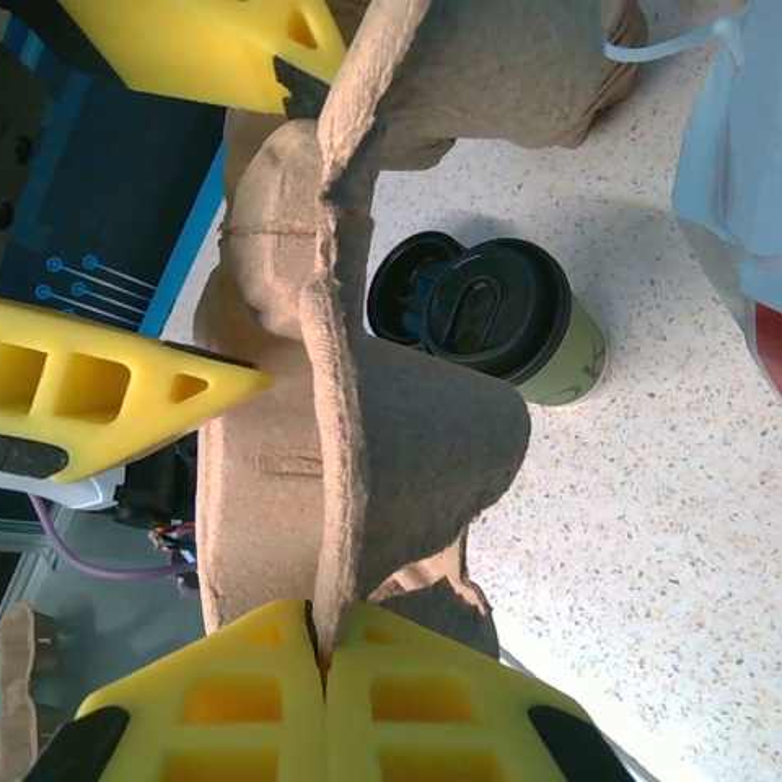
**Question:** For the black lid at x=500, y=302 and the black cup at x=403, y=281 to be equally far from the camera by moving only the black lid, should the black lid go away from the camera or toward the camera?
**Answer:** away from the camera

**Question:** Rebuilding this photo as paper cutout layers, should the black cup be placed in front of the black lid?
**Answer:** no

